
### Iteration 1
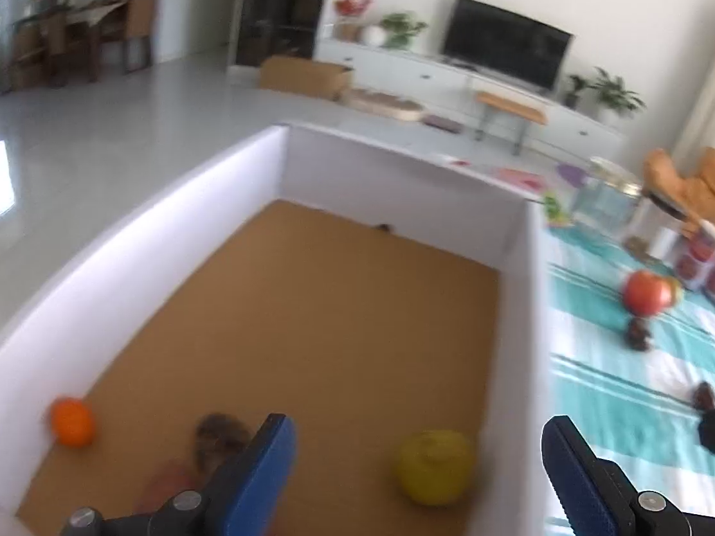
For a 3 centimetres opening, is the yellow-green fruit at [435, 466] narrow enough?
No

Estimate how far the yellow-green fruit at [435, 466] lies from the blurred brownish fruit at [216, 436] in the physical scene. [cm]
13.4 centimetres


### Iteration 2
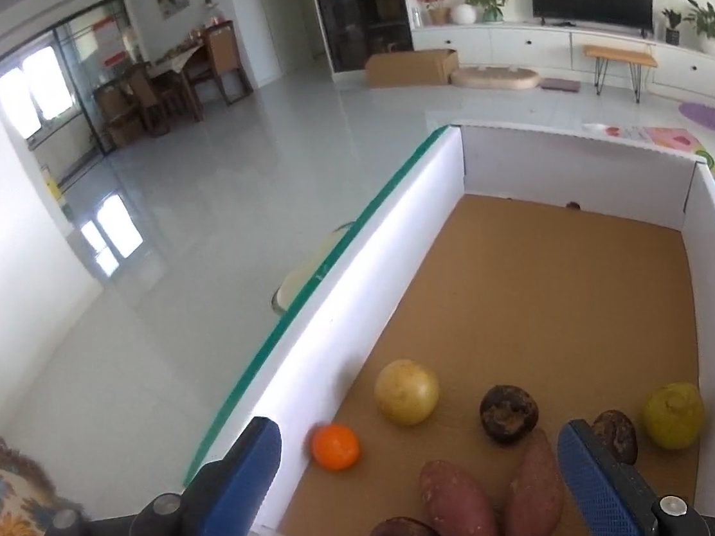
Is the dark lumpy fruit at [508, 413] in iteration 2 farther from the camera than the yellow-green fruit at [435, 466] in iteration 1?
Yes

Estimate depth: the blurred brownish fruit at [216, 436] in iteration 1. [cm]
21.3 centimetres

